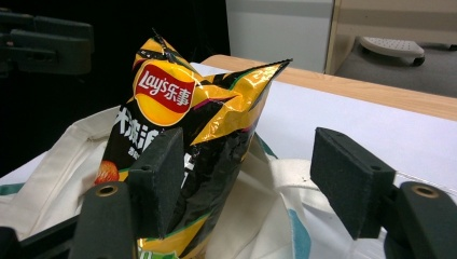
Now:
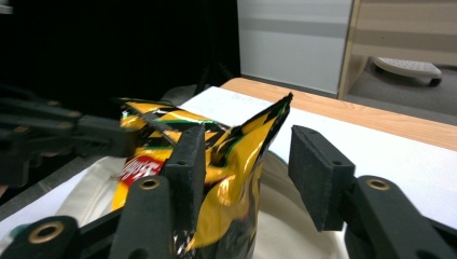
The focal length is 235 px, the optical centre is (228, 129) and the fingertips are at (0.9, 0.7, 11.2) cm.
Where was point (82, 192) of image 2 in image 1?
[61, 151]
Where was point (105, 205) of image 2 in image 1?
[81, 164]
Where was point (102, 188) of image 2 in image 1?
[80, 149]
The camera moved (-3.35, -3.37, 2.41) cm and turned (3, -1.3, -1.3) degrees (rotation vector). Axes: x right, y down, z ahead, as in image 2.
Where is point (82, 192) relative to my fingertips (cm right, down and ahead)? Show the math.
In image 1: (61, 151)
Lens distortion: small
Corrected for the turn = (61, 151) rotated by (-3, 1.3, 1.3) degrees = (67, 159)
Parallax in y = 159 − 192 = -33 px
Pixels from centre = 159 − 129 = 30 px
Depth = (focal length × move down − pixels from centre × move ahead) ÷ parallax = (235 × (-3.37) − 30 × 2.41) ÷ (-33) = (-791.95 − 72.3) ÷ (-33) = -864.25 ÷ (-33) = 26.2 cm
Right of the camera = (x − centre x) × depth ÷ focal length = (82 − 228) × 26.2 ÷ 235 = -16.3 cm
Down from the camera = (y − centre y) × depth ÷ focal length = (192 − 129) × 26.2 ÷ 235 = 7.0 cm
From the fingertips = (right, down, depth) − fingertips = (-16.3, 7.0, 26.2) − (0.9, 0.7, 11.2) = (-17.2, 6.3, 15.0) cm
Would closing now pinch that exact spot? no
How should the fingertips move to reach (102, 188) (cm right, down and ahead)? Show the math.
In image 1: (80, 149)
Lens distortion: small
Corrected for the turn = (80, 149) rotated by (-3, 1.3, 1.3) degrees = (86, 158)
Parallax in y = 158 − 188 = -30 px
Pixels from centre = 158 − 129 = 29 px
Depth = (focal length × move down − pixels from centre × move ahead) ÷ parallax = (235 × (-3.37) − 29 × 2.41) ÷ (-30) = (-791.95 − 69.89) ÷ (-30) = -861.84 ÷ (-30) = 28.7 cm
Right of the camera = (x − centre x) × depth ÷ focal length = (102 − 228) × 28.7 ÷ 235 = -15.4 cm
Down from the camera = (y − centre y) × depth ÷ focal length = (188 − 129) × 28.7 ÷ 235 = 7.2 cm
From the fingertips = (right, down, depth) − fingertips = (-15.4, 7.2, 28.7) − (0.9, 0.7, 11.2) = (-16.3, 6.5, 17.5) cm
Would closing now pinch that exact spot? no
